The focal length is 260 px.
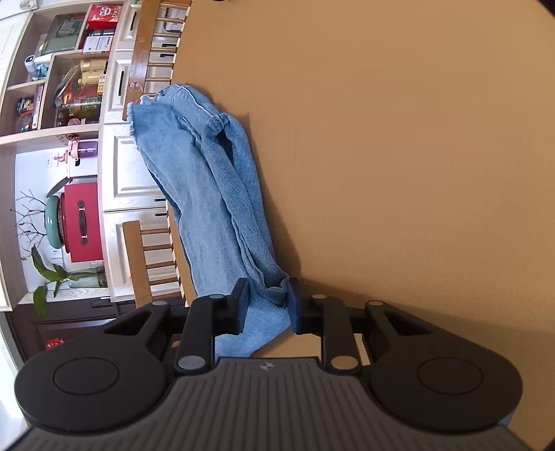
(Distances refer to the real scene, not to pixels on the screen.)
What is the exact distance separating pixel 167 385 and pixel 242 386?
0.061 feet

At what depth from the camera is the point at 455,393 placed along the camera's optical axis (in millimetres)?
42

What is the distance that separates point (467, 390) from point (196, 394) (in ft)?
0.214

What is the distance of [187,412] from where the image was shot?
44mm

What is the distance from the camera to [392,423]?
1.61 inches

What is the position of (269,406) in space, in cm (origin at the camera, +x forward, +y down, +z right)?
(4.7, 3.6, -0.2)

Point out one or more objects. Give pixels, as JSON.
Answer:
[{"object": "jeans", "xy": [215, 194]}]

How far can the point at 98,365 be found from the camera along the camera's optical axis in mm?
49

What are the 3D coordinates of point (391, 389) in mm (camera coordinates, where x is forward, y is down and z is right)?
(48, 35, 26)

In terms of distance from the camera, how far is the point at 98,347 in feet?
0.184

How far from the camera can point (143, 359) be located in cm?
5.7

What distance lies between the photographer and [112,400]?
4.1 centimetres

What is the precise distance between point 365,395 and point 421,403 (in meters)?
0.014

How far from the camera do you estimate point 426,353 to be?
0.190 feet
